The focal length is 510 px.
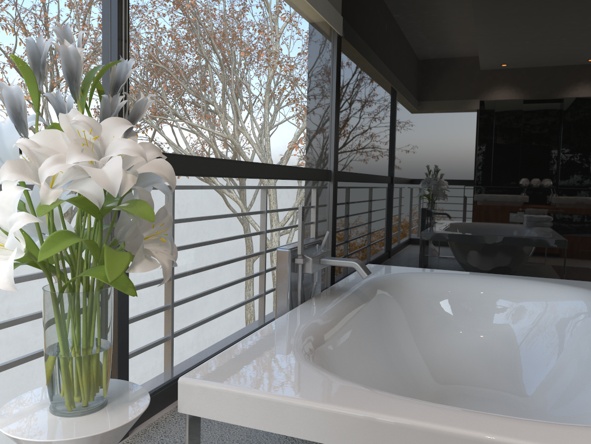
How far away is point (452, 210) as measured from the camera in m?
3.96

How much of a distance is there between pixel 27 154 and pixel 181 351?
2374mm

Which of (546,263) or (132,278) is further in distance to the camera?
(546,263)

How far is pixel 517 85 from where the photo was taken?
12.3 ft

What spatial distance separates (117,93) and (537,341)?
2201 millimetres

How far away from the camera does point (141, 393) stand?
118cm

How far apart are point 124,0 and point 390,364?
5.81ft

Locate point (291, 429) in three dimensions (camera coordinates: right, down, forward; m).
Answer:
(-0.01, 0.46, 1.11)

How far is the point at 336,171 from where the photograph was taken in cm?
429

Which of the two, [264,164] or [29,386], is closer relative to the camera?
[29,386]

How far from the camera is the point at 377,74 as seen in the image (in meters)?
4.12

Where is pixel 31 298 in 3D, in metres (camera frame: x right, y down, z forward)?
(-1.29, 0.40, 2.51)

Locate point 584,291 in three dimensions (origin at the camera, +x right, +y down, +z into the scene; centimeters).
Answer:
(135, 35, 239)

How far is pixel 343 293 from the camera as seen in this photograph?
7.16 ft

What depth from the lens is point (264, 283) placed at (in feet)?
17.9

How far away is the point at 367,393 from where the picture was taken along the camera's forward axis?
3.76 ft

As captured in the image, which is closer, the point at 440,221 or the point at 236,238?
the point at 440,221

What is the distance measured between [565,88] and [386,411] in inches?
133

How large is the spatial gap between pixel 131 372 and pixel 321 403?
6.42ft

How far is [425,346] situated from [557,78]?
2.32 metres

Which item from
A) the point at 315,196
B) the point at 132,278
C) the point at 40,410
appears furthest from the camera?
the point at 315,196

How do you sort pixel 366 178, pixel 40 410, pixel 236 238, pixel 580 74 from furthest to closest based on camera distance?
pixel 236 238 → pixel 366 178 → pixel 580 74 → pixel 40 410

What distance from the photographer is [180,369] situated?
14.0 ft
